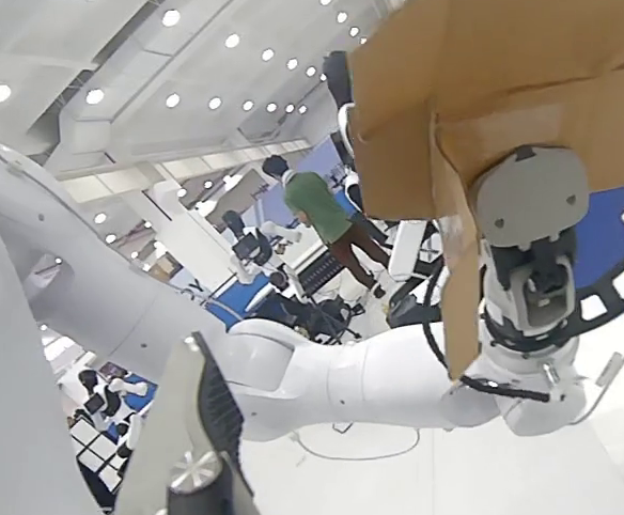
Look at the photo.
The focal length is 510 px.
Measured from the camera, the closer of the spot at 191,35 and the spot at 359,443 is the spot at 359,443.
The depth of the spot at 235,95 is 7.01 m.
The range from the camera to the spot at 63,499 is 0.33 m.
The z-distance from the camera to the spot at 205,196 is 6.74 m.
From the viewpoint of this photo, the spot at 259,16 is 6.80 m away.
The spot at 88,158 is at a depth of 6.84 m.
